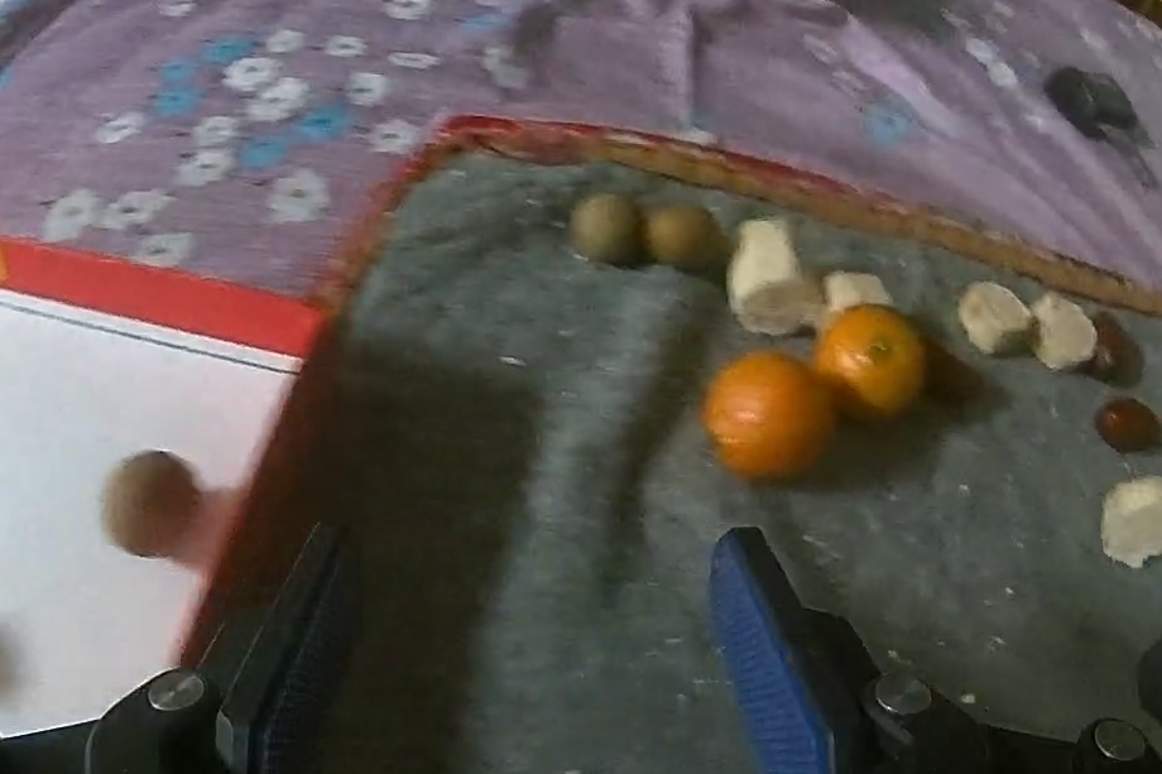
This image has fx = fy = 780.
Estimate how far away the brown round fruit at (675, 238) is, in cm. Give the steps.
Real size ≈ 2.6 cm
Edge pixels: (644, 238), (725, 238)
Size in pixels = 725 − 644 = 81 px
Depth = focal length × real size ÷ size in pixels = 780 × 2.6 ÷ 81 = 25.0 cm
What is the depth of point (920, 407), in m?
0.230
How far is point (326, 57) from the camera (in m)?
0.317
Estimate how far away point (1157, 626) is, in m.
0.187
